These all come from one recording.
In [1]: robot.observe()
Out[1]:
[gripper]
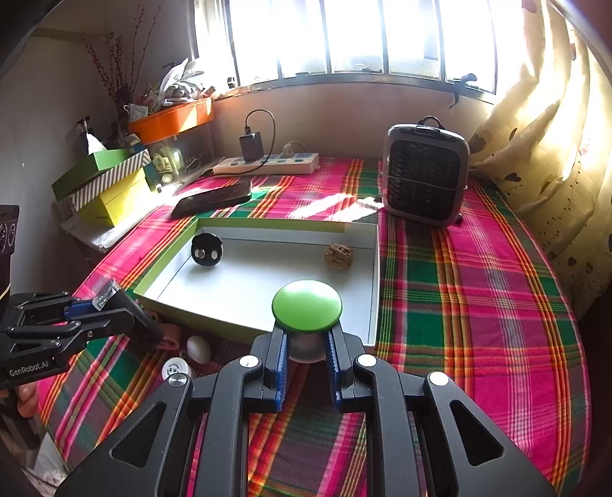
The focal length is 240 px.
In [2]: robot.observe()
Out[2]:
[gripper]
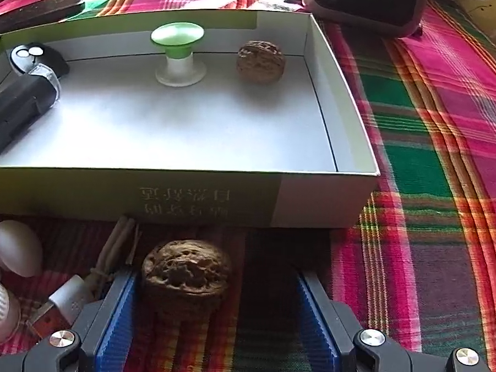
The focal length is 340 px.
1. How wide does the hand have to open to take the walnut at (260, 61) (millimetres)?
29
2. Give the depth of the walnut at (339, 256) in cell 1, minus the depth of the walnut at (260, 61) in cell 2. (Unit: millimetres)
49
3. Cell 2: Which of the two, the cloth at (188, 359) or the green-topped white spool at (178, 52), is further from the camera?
green-topped white spool
